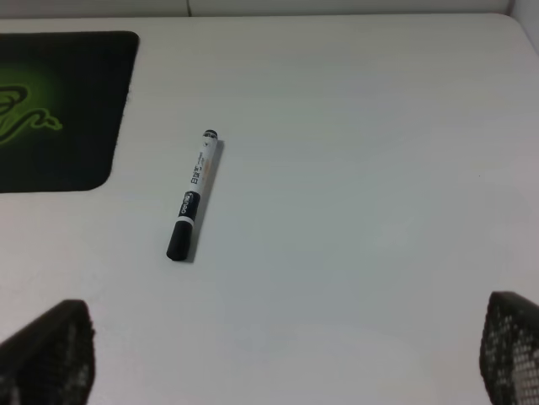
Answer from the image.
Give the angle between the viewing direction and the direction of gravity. ~38 deg
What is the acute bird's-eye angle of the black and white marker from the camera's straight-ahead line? ~10 deg
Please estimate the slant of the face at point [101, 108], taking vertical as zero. ~88 deg
